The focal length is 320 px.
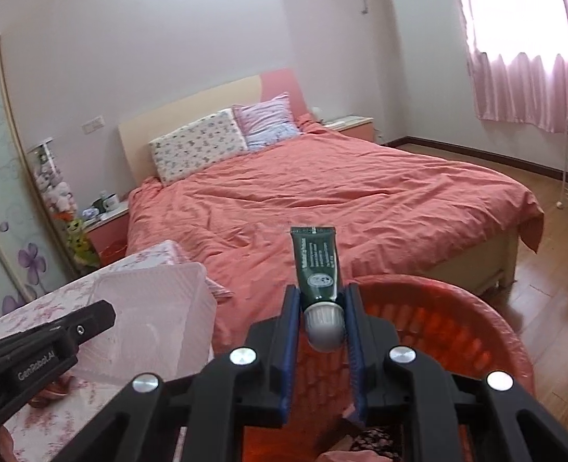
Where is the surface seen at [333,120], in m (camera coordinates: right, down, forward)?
(0.426, -0.970, 2.677)

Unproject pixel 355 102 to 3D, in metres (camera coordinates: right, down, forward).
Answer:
(0.647, -1.203, 2.771)

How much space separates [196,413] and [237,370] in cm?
1.7

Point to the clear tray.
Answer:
[152, 327]

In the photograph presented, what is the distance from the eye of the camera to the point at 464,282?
95.1cm

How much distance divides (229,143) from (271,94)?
57.2 cm

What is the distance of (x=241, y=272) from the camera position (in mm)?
890

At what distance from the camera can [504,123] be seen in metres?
1.907

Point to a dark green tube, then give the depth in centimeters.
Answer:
(316, 262), 13.3 centimeters

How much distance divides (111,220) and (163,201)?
1.738 ft

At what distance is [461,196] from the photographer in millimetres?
913

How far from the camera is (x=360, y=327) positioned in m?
0.089

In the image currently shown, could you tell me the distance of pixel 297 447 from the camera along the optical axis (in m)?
0.349

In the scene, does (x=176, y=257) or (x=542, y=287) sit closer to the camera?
(x=176, y=257)

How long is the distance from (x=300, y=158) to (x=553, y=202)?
5.282ft

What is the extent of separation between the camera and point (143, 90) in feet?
7.021

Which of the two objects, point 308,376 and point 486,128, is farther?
point 486,128

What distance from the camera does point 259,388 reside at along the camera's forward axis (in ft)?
0.239

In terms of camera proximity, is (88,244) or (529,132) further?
(88,244)
